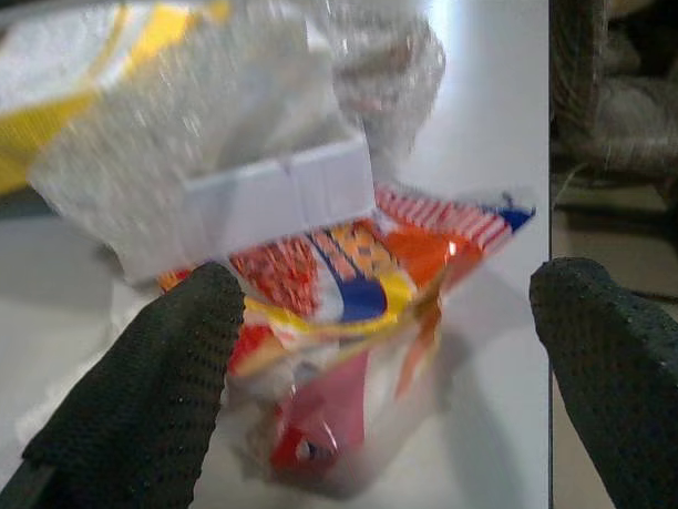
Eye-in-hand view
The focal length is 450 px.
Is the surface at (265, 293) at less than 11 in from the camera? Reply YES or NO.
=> YES
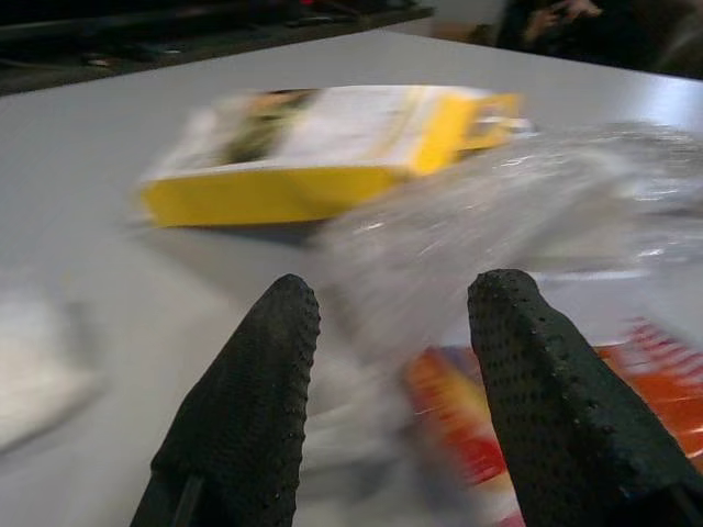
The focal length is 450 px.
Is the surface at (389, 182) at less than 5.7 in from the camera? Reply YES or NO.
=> NO
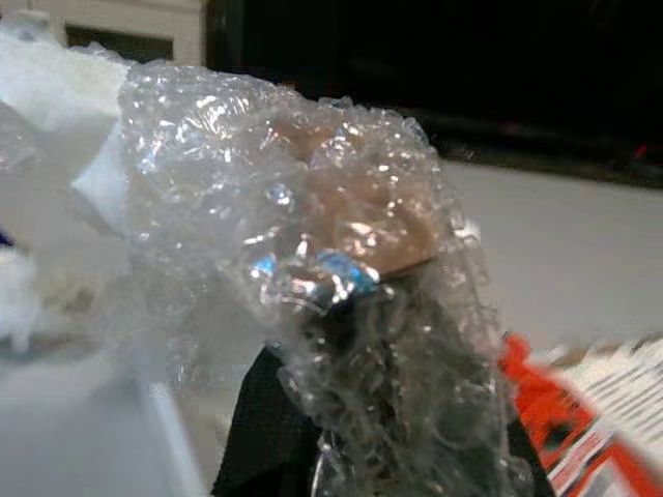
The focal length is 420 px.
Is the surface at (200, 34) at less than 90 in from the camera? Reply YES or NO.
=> YES
